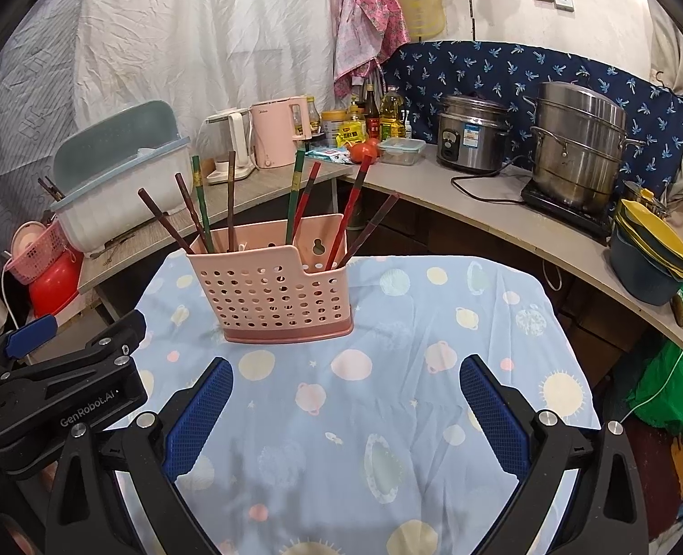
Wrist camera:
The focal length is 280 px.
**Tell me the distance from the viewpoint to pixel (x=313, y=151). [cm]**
Looks like 96.3 centimetres.

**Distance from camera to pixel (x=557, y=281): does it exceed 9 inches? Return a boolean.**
true

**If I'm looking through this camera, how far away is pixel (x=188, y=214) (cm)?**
Pixel (x=188, y=214) sits about 61.4 centimetres away.

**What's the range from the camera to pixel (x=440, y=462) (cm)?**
Estimated at 21.8 centimetres.

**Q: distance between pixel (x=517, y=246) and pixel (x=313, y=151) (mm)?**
Straight line: 762 millimetres.

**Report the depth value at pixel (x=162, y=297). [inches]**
The depth is 17.3 inches.

